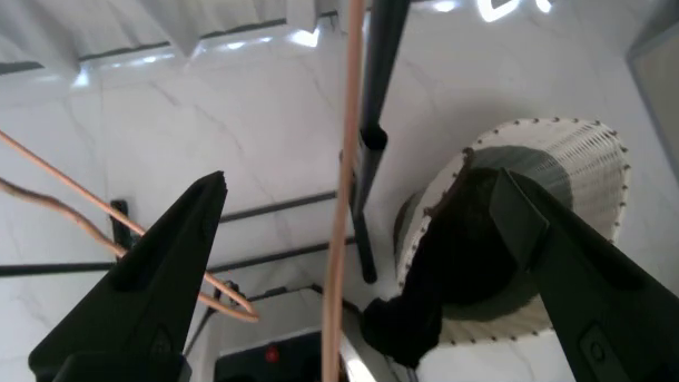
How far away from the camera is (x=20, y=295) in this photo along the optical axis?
1.060m

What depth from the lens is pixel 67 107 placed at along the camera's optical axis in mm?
1157

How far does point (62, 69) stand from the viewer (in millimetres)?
1115

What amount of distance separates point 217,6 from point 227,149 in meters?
0.438

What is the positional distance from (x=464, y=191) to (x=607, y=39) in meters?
0.738

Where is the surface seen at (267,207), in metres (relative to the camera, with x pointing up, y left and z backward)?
(-0.051, 0.219, -1.090)

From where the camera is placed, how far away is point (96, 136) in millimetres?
1141

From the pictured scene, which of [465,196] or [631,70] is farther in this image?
[631,70]

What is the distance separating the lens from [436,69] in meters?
1.162

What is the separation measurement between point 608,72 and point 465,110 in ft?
1.595

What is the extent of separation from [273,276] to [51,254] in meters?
0.697

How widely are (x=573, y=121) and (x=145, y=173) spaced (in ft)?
3.754

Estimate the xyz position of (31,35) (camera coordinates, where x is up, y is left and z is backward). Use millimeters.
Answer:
(445, 879, -994)

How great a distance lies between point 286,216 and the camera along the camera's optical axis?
109.1 cm

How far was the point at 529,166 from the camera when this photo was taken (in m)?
0.861

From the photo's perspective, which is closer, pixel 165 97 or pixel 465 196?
pixel 465 196

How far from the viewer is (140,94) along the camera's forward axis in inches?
45.71

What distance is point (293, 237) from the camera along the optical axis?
3.540ft

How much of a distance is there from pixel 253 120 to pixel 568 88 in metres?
1.012

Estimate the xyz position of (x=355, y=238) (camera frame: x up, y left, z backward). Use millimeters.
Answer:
(-141, -47, -1064)
